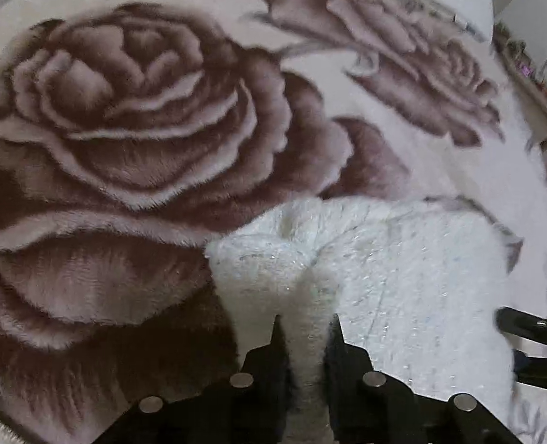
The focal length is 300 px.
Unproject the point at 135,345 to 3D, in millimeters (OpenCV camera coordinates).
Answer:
(-88, 75, 161)

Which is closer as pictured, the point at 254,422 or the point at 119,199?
the point at 254,422

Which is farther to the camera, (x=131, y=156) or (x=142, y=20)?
(x=142, y=20)

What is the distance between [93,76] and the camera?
0.729 feet

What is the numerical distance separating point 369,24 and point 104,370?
22.88 inches

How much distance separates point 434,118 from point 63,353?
481mm

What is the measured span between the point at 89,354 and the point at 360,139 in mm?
304

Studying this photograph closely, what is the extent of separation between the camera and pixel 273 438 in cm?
6.1

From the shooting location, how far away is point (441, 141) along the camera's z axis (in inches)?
13.63

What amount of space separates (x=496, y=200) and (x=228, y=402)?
440 millimetres

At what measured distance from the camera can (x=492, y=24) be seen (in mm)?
689

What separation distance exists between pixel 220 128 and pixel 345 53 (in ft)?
0.778

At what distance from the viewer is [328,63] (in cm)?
33.6

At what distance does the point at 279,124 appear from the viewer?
0.268m

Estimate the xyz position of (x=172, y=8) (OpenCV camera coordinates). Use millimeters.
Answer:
(-136, -276, 296)

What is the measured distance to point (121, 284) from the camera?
173 millimetres

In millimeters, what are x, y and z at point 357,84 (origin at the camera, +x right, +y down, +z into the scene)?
(100, -174, 335)

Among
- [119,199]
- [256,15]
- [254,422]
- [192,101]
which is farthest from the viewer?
[256,15]

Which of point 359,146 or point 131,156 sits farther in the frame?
point 359,146

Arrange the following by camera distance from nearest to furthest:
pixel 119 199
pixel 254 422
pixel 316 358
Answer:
pixel 254 422 → pixel 316 358 → pixel 119 199

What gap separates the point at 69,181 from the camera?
0.183 meters

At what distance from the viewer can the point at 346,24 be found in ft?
1.299

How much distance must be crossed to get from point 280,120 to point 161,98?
11.3cm
